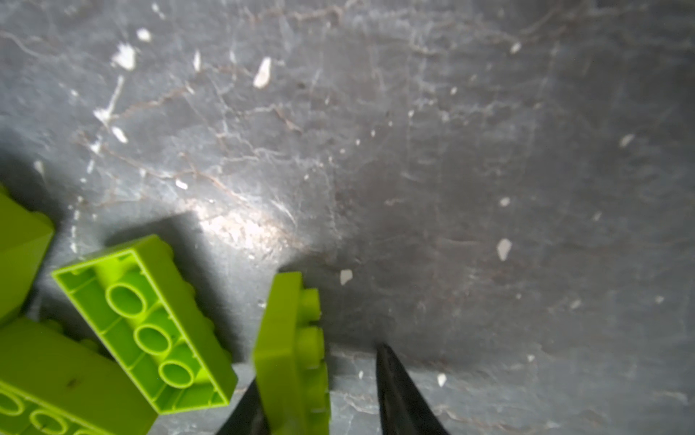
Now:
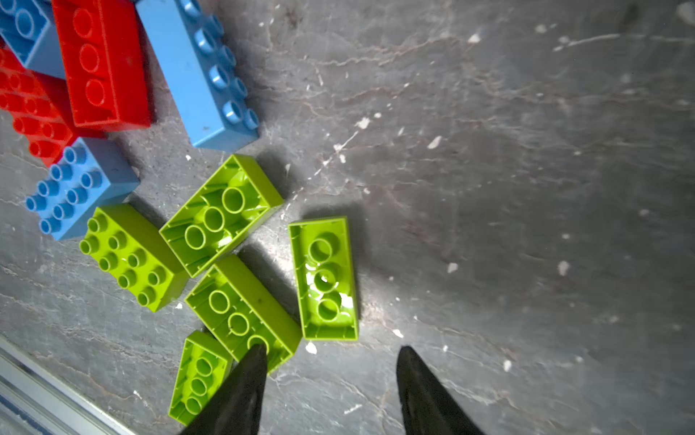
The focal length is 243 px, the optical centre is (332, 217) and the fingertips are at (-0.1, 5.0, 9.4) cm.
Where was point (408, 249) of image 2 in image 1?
[276, 261]
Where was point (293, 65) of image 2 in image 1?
out of view
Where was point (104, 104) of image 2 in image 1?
out of view
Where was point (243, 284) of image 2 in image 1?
[35, 368]
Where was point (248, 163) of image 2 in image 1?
out of view
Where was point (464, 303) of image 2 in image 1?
[372, 319]
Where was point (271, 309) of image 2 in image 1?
[100, 385]
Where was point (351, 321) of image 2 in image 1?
[212, 382]
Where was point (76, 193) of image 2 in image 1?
out of view
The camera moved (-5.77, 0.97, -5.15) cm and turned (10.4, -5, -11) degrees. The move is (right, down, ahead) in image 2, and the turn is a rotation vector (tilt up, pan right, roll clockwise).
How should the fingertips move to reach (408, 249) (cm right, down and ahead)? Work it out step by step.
Match in image 1: (276, 261)
Lens distortion: small
Without the rotation = (276, 261) rotated by (-10.4, 5, 11) degrees = (284, 297)
Parallax in x = 284 - 408 = -124 px
Pixels from centre = 284 - 332 = -48 px
Depth = (focal length * move right - pixels from centre * move ahead) / parallax = (243 * (-5.77) - (-48) * (-5.15)) / (-124) = (-1402.11 - 247.2) / (-124) = -1649.31 / (-124) = 13.3 cm
Right of the camera ~ 4.2 cm
Down from the camera ~ 1.6 cm
Offset = (right, down, depth) - fingertips = (4.2, 1.6, 13.3) - (-0.1, 5.0, 9.4) = (4.3, -3.4, 3.9) cm
Is that point where the fingertips would close? no
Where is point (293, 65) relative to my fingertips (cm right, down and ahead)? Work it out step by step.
Match in image 1: out of view, so can't triangulate
Estimated depth ~ 13.0 cm
Right of the camera ~ -2.1 cm
Down from the camera ~ -7.6 cm
Offset = (right, down, depth) - fingertips = (-2.1, -7.6, 13.0) - (-0.1, 5.0, 9.4) = (-2.0, -12.6, 3.6) cm
Is that point where the fingertips would close? no
